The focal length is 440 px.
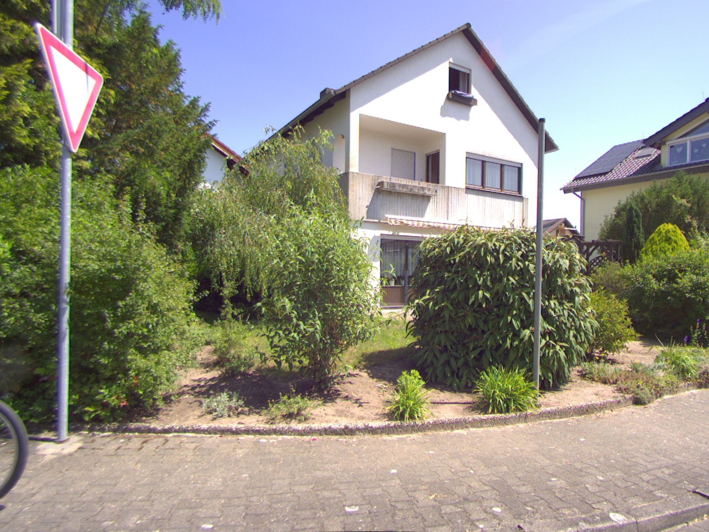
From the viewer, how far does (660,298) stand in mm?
8506

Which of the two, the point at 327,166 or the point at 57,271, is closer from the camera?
the point at 57,271

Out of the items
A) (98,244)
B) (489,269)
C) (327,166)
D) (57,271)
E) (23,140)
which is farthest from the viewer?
(327,166)

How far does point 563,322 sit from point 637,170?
23041mm

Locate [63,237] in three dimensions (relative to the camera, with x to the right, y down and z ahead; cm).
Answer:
(-231, -22, 358)

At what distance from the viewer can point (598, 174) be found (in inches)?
997

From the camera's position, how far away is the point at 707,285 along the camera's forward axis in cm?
790

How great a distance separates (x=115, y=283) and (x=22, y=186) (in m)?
2.10

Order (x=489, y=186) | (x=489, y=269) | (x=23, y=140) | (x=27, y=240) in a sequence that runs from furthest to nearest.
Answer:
(x=489, y=186), (x=23, y=140), (x=489, y=269), (x=27, y=240)

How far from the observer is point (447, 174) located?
13.5 metres

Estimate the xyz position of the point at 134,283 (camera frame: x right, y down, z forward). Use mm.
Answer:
(-1842, 140, 3747)

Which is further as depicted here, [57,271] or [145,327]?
[145,327]

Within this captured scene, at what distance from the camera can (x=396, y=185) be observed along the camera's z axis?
12.2 m

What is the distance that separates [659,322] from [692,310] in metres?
0.77

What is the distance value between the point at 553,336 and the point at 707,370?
2567mm

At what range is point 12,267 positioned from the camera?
3.78m

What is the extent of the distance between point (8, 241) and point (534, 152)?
5113 mm

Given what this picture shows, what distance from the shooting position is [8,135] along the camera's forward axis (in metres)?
5.24

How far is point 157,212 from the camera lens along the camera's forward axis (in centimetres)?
800

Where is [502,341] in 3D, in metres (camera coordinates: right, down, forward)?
(1.70, 0.83, 4.91)

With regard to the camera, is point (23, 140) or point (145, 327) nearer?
point (145, 327)

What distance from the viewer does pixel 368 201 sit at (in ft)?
39.3

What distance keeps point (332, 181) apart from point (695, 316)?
26.4 feet
